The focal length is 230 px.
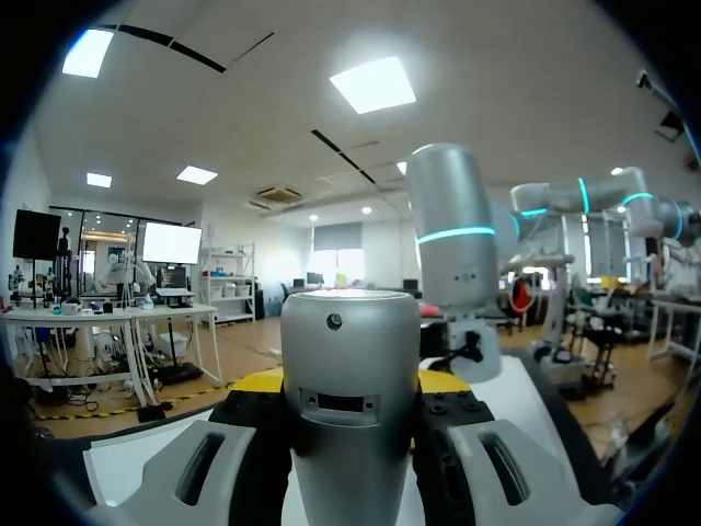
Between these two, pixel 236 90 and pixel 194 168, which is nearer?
pixel 236 90

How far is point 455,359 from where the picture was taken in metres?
0.22

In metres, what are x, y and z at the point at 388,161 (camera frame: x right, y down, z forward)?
(0.460, -1.550, 3.011)

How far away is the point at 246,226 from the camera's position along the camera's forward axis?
16.149ft

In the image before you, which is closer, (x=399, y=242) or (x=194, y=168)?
(x=194, y=168)

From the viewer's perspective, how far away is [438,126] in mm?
2078

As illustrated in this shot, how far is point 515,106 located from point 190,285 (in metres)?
6.14

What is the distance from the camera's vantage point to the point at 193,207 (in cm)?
413.3

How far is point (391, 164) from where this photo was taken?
10.185 ft

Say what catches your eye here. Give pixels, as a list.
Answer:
- probe (352, 329)

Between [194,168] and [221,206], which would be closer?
[194,168]

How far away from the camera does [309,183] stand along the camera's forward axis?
3740 millimetres

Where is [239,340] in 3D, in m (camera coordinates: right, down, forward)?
(-1.836, 1.092, 3.225)

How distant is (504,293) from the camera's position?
13.010ft

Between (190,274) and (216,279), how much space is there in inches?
36.36

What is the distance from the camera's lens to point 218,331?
3.55 metres

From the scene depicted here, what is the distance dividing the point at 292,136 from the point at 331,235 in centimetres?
345.9

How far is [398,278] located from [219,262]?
3950mm
